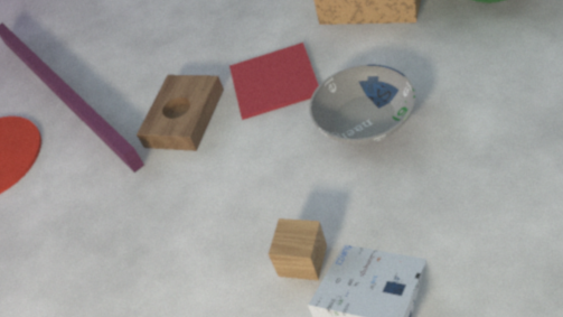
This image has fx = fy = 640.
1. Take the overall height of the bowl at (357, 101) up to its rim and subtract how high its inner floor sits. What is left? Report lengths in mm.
18 millimetres
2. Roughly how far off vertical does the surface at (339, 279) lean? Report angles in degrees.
67 deg
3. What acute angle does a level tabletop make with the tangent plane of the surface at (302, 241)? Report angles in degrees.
0 deg
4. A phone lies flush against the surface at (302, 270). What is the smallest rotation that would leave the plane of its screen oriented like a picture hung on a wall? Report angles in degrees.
0 deg
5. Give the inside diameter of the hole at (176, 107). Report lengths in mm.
25 millimetres
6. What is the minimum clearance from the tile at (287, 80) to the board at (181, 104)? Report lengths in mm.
10 millimetres
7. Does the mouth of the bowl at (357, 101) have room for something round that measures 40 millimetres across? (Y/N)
Y
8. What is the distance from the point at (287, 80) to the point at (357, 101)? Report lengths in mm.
73 millimetres
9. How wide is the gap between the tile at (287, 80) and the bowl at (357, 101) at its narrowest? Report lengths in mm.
19 millimetres
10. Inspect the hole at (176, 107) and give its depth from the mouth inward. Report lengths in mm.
8 millimetres
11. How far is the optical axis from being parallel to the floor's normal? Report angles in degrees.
44 deg
